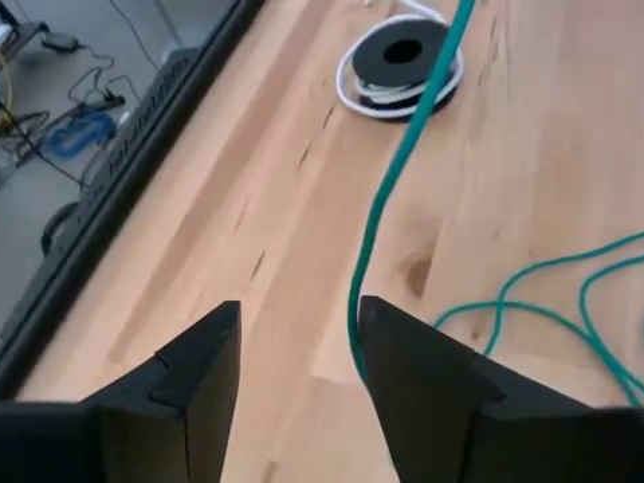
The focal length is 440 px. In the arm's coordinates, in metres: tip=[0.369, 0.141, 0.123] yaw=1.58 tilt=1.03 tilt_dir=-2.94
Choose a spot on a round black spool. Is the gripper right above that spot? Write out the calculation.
Round black spool: at (396, 55)
Where the gripper would land: (370, 439)
Offset right in the picture ≈ 0.059 m
Offset up in the picture ≈ 0.233 m
Picture right, in the arm's axes = (cos(yaw), sin(yaw)) = (cos(1.58), sin(1.58)) = (-0.009, 1.000)
Picture up, in the arm's axes = (-sin(yaw), cos(yaw)) = (-1.000, -0.009)
Move = offset right · picture right + offset up · picture up = 0.059 · (-0.009, 1.000) + 0.233 · (-1.000, -0.009) = (-0.234, 0.057) m
New position = tip + move = (0.369, 0.141) + (-0.234, 0.057) = (0.135, 0.198) m
Distance to move = √((-0.234)² + 0.057²) = 0.241 m
Lined up (within 0.02 m)? 0.241 ≥ 0.02, so no
